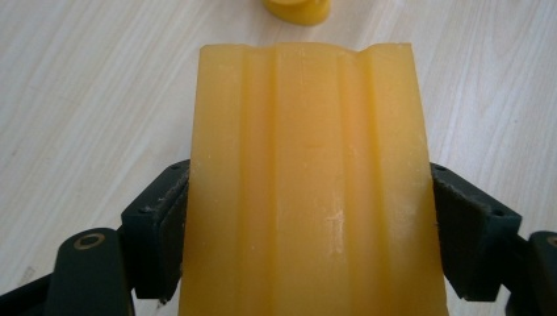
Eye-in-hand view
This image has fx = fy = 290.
<question>Which has the lower depth value, the surface at x=216, y=169 or the surface at x=25, y=61? Tell me briefly.</question>
<answer>Should be the surface at x=216, y=169.</answer>
<question>Order the surface at x=49, y=149 and the surface at x=344, y=223 by distance to the camera: which is closest? Tell me briefly.</question>
<answer>I'd say the surface at x=344, y=223.</answer>
<question>Need the farther of the surface at x=258, y=248 and the surface at x=89, y=65 from the camera. Tell me briefly.</question>
<answer>The surface at x=89, y=65 lies farther out.</answer>
<question>Report the depth value at the surface at x=302, y=210. Tell me briefly.</question>
<answer>Around 3.0 inches.</answer>
<question>Could you tell me how far apart the surface at x=89, y=65 and the surface at x=302, y=210 really are? Tell me briefly.</question>
<answer>8.3 inches or so.</answer>
